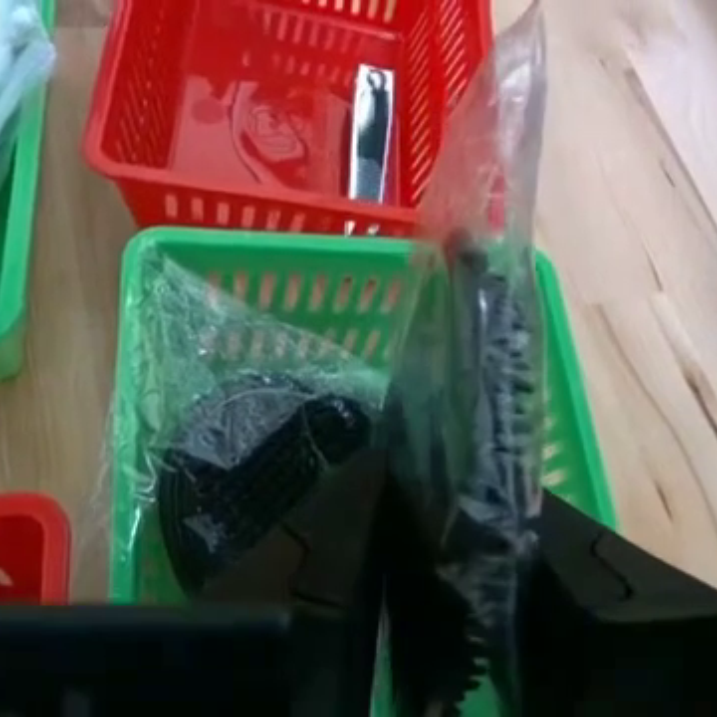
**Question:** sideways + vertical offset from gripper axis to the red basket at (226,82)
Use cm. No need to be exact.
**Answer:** It's 6 cm left and 7 cm up in the gripper's frame.

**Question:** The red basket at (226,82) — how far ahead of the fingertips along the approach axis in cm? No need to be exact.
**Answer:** 18 cm from the fingertips.

